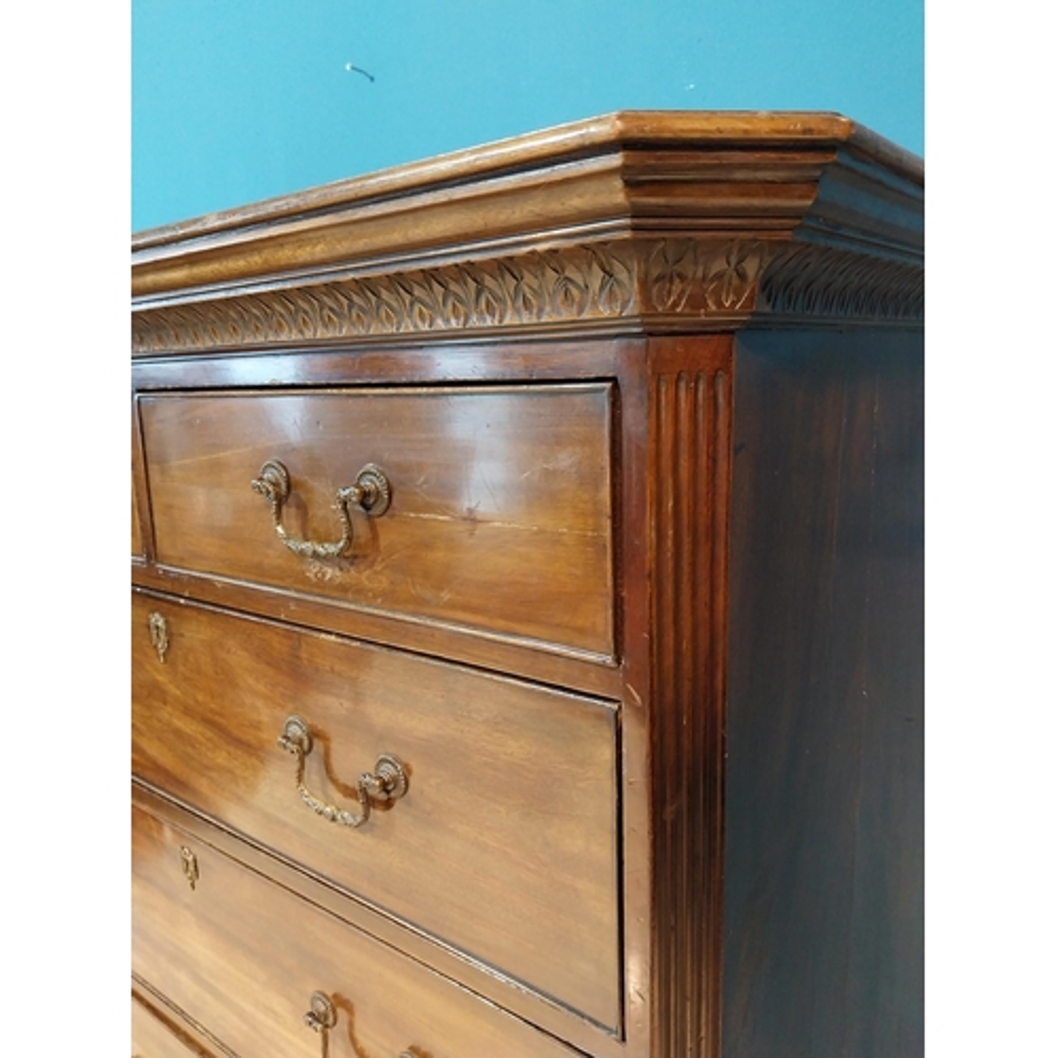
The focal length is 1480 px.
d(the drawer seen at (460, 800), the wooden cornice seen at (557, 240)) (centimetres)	47.0
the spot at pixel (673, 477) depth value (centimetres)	105.5
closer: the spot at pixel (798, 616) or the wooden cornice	wooden cornice
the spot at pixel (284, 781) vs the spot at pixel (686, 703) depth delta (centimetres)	30.1
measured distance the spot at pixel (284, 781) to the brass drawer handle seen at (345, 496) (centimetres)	32.2
